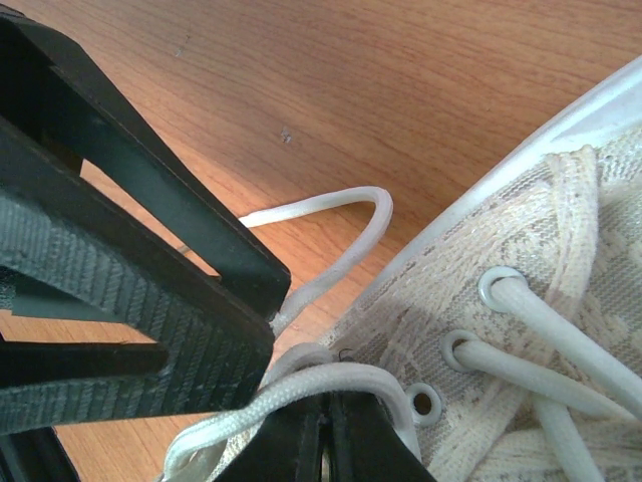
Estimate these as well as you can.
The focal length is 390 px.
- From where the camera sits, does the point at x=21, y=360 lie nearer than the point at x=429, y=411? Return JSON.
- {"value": true}
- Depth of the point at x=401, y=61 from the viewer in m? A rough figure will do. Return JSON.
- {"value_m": 0.14}
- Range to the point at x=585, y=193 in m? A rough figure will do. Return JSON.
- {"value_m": 0.07}
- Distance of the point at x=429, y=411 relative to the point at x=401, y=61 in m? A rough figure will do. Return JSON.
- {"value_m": 0.12}
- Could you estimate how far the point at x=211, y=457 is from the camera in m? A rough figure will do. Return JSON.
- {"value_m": 0.09}
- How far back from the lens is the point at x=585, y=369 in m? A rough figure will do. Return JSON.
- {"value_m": 0.07}
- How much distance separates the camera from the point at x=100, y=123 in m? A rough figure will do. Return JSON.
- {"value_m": 0.08}
